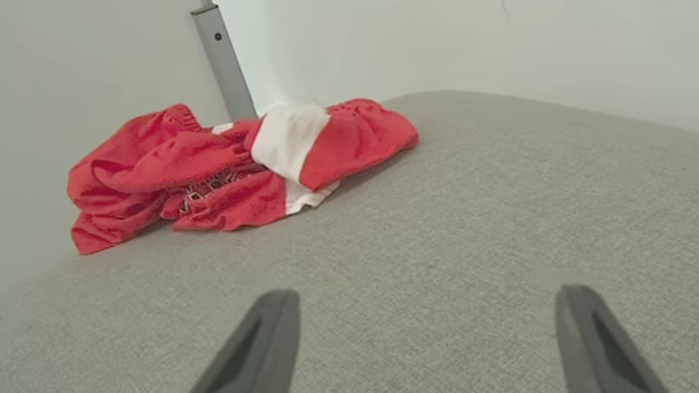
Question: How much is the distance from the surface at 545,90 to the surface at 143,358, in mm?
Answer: 505

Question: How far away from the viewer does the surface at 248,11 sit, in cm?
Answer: 113.2

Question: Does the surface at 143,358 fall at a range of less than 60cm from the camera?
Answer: Yes.

